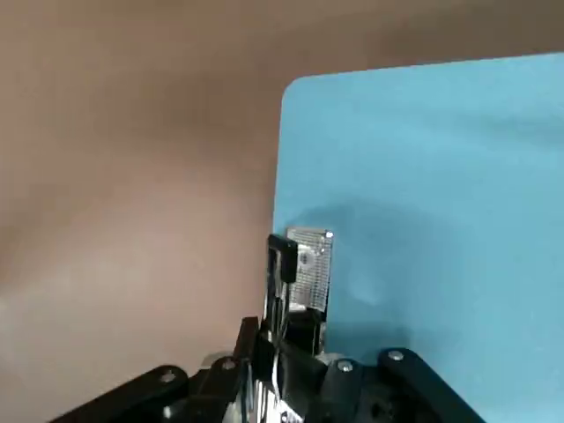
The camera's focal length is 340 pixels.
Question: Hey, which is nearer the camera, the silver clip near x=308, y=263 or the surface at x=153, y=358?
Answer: In this photo, of the silver clip near x=308, y=263 and the surface at x=153, y=358, the one closer to the camera is the silver clip near x=308, y=263.

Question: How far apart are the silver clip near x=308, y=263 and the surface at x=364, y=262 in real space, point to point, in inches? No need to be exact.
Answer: Measured in 3D, the distance from the silver clip near x=308, y=263 to the surface at x=364, y=262 is 1 in.

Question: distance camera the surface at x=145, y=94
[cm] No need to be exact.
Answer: In this image, the depth of the surface at x=145, y=94 is roughly 21 cm.

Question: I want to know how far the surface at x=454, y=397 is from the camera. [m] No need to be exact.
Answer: The range from the camera to the surface at x=454, y=397 is 0.09 m.

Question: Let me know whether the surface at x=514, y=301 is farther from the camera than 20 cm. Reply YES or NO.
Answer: NO

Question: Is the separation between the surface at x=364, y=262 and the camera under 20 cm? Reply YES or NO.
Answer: YES

